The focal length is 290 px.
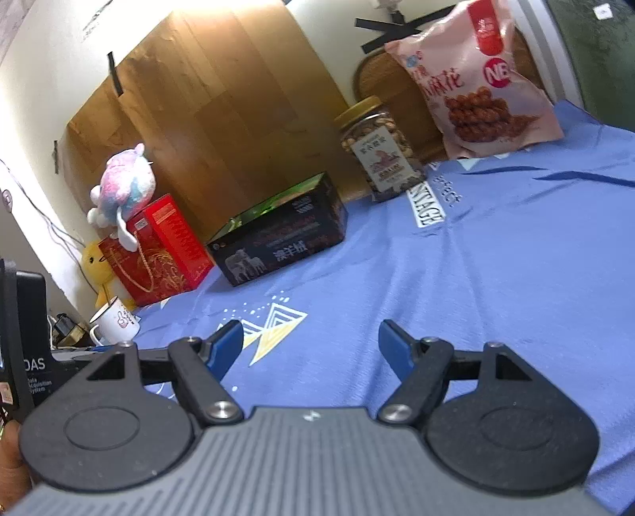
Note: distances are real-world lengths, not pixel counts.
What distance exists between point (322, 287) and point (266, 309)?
2.94 inches

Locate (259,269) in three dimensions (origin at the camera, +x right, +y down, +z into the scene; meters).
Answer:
(-0.073, 0.023, 0.437)

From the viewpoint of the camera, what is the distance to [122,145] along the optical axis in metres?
0.556

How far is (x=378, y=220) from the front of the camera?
39.4 cm

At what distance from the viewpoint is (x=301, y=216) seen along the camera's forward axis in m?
0.388

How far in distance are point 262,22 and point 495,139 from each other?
43.3 centimetres

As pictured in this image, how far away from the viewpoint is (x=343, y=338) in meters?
0.234

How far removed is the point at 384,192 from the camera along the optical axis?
0.442 m

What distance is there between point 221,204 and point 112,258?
0.949ft

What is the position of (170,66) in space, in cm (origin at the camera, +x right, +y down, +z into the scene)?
(-27.5, -37.4, 45.5)

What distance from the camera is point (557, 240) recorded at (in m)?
0.174

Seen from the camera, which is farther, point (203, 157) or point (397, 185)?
point (203, 157)

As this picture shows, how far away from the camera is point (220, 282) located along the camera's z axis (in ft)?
1.608

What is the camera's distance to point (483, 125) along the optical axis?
331mm

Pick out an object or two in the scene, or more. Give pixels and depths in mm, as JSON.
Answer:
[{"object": "white mug", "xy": [115, 320], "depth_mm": 483}, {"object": "black tin box", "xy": [280, 239], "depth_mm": 409}, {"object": "big pink snack bag", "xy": [480, 79], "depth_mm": 289}, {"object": "red gift box", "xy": [158, 251], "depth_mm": 536}]

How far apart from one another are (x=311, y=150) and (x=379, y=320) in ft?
1.293

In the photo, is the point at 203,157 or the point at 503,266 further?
the point at 203,157

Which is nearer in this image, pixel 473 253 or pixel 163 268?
pixel 473 253
